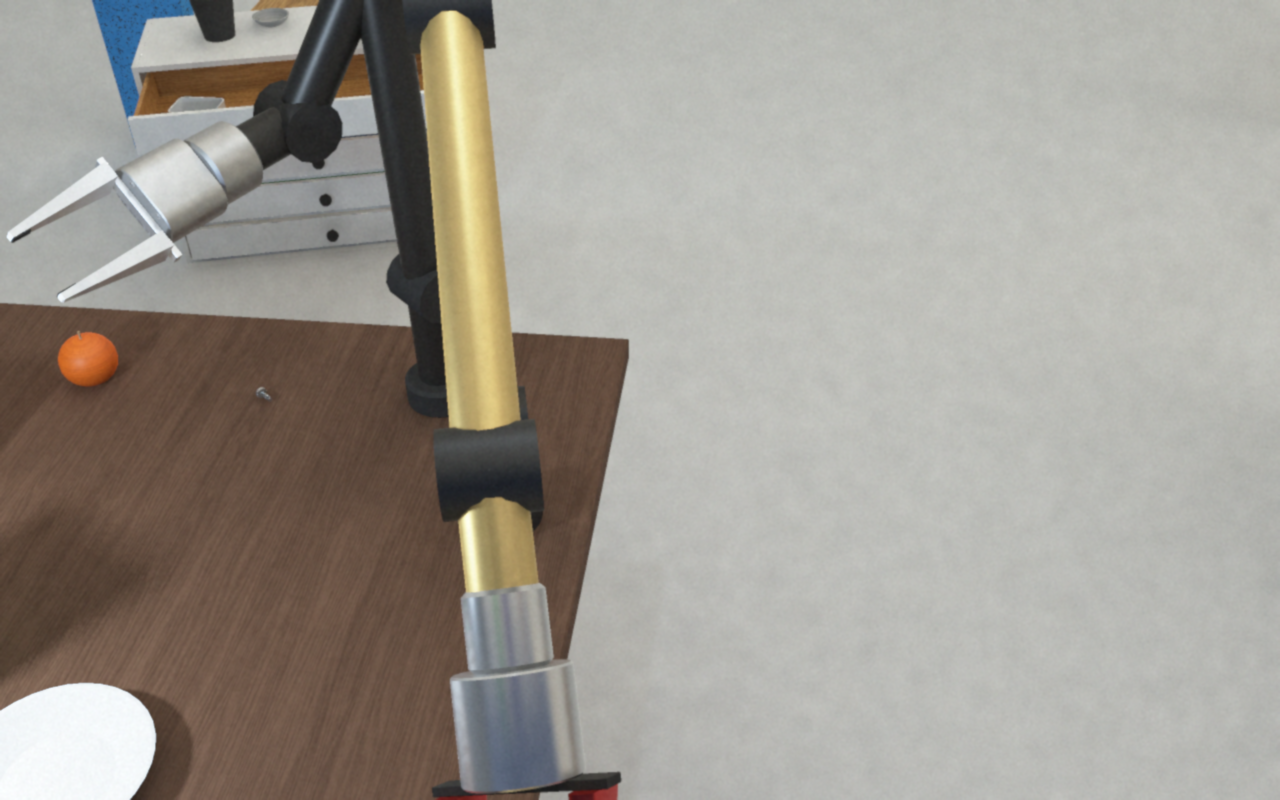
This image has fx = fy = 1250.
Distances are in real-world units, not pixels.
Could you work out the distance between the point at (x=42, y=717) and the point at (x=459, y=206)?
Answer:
about 24.2 inches
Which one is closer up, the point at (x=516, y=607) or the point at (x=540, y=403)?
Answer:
the point at (x=516, y=607)
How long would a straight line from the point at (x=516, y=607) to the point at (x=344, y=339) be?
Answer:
about 33.6 inches
